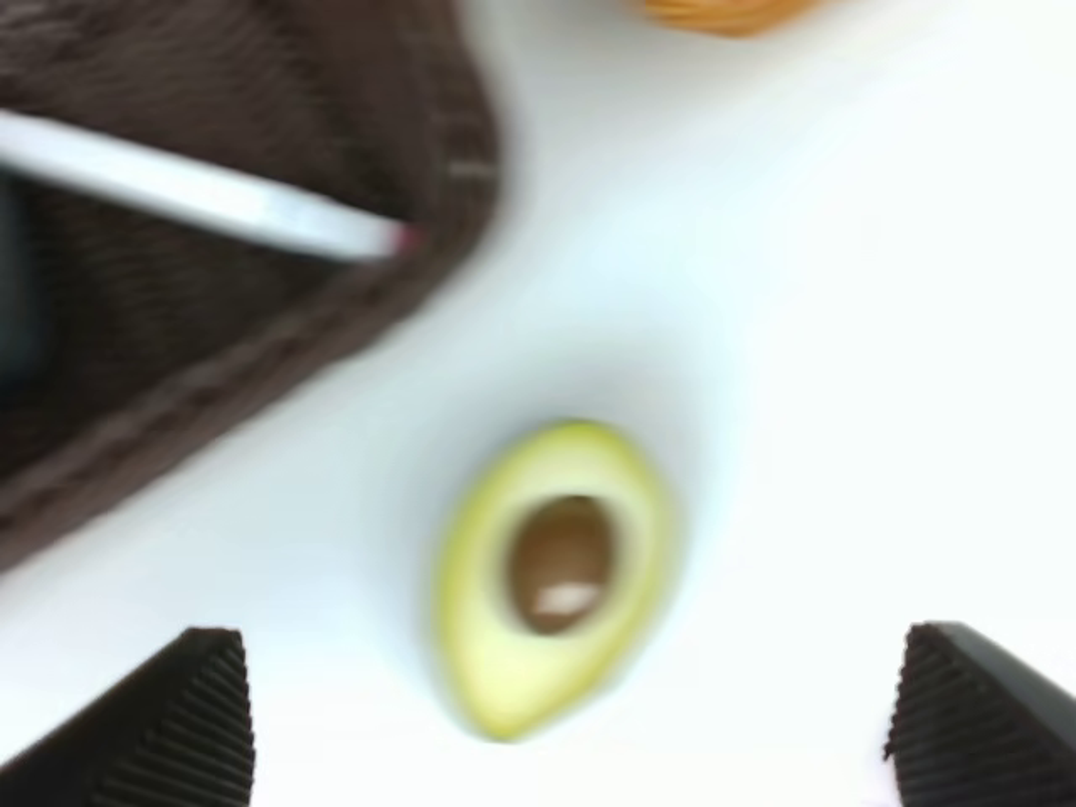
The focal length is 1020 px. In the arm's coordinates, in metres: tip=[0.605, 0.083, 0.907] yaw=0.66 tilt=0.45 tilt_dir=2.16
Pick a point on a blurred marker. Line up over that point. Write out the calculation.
Blurred marker: at (204, 189)
Where the gripper would land: (540, 552)
Gap right in the image ≈ -0.094 m
Gap up in the image ≈ 0.102 m
Image right, in the arm's axes = (cos(yaw), sin(yaw)) = (cos(0.66), sin(0.66)) = (0.790, 0.613)
Image up, in the arm's axes = (-sin(yaw), cos(yaw)) = (-0.613, 0.790)
Move = gap right * image right + gap up * image up = -0.094 * (0.790, 0.613) + 0.102 * (-0.613, 0.790) = (-0.137, 0.023) m
New position = tip + move = (0.605, 0.083) + (-0.137, 0.023) = (0.468, 0.106) m
Length of the move = sqrt((-0.137)^2 + 0.023^2) = 0.139 m
Lined up to begin with (within 0.02 m)? 0.139 >= 0.02, so no
